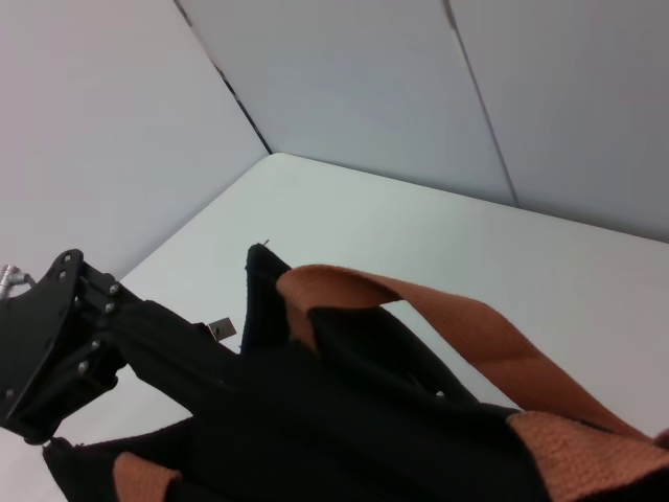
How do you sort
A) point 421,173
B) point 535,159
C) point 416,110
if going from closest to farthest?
point 535,159
point 416,110
point 421,173

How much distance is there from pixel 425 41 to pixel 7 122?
464 mm

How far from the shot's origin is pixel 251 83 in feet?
2.57

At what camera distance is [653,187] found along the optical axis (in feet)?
1.40

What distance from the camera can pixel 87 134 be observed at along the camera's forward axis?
734 mm

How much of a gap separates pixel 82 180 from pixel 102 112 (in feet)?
0.27

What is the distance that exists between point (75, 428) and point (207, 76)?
44.8 centimetres

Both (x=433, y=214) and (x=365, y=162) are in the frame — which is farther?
(x=365, y=162)

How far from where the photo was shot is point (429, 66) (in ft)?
1.67

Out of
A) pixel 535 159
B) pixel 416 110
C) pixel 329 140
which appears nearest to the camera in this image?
pixel 535 159

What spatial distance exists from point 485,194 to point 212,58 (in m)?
0.41

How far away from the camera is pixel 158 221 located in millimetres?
813

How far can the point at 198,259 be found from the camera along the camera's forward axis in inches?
27.85

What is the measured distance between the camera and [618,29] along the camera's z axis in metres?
0.36

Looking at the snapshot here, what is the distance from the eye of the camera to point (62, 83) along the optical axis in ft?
2.31

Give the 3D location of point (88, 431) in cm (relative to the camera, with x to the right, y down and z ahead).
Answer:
(-22.5, 15.9, 56.8)

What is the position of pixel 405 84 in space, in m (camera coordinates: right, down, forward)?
(0.055, -0.146, 0.550)

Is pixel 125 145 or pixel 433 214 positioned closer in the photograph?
pixel 433 214

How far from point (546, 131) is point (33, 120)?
54.1cm

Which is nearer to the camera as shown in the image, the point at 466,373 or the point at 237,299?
the point at 466,373

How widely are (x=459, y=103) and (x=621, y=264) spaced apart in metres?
0.18

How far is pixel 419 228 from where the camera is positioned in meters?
0.57

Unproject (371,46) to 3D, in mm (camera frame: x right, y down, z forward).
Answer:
(25, -177, 546)
